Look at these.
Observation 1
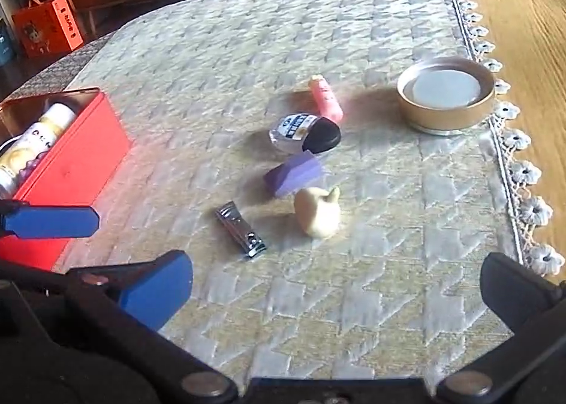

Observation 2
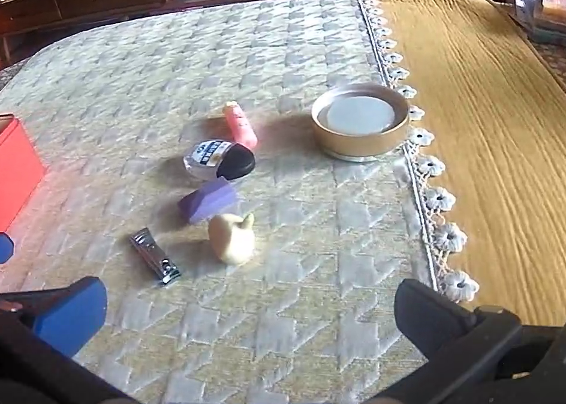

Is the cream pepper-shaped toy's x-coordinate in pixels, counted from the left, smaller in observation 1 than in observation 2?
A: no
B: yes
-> A
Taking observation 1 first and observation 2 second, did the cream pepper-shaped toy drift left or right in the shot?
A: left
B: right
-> A
